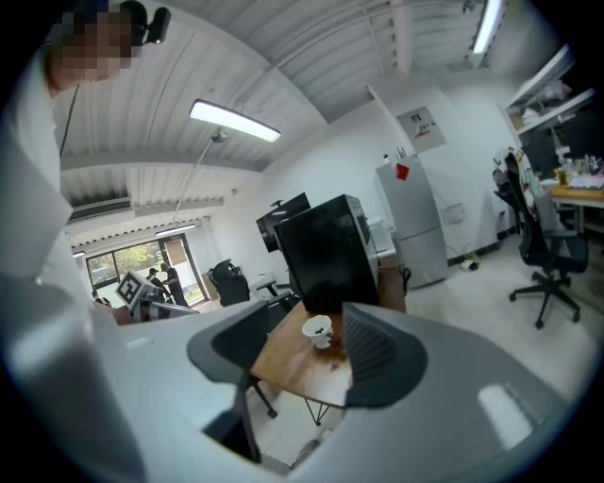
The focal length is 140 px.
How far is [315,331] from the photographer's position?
46.2cm

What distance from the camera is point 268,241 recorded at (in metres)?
2.616

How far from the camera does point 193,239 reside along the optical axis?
4.334 meters

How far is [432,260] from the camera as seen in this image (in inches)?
50.78

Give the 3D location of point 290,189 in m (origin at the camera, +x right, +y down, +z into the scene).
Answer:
(-0.249, -0.916, 2.619)

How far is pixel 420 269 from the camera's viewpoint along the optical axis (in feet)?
4.478

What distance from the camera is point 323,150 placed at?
7.037 ft

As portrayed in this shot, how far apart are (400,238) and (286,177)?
2.193 meters

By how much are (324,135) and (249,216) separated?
95.58 inches

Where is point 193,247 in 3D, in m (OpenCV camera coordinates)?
(-3.839, 0.367, 4.274)

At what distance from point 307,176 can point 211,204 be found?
2985mm

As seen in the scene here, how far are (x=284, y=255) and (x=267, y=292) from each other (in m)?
2.798

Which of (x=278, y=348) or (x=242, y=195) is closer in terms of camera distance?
(x=278, y=348)

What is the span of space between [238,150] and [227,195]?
1.873m

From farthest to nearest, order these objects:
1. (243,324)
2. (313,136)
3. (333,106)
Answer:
(313,136), (333,106), (243,324)

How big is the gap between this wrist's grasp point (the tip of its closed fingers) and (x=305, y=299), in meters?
0.628

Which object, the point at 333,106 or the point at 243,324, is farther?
the point at 333,106

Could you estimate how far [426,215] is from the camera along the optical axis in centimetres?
123.8

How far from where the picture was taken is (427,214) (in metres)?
1.227

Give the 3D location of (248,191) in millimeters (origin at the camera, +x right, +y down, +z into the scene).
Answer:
(-1329, -1103, 3253)

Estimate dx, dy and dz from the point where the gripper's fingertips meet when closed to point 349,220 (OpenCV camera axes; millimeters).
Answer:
(175, -115, 393)

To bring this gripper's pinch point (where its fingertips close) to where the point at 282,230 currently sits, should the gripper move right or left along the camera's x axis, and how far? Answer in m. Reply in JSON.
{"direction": "left", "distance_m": 0.089}

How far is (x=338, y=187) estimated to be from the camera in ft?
7.040

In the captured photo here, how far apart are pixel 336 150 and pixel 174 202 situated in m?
3.790

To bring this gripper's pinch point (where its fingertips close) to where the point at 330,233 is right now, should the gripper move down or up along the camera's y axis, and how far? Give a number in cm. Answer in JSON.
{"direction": "up", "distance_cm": 6.8}

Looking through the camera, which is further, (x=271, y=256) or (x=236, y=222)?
(x=236, y=222)

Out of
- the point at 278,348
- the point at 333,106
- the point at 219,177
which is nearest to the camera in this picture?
the point at 278,348
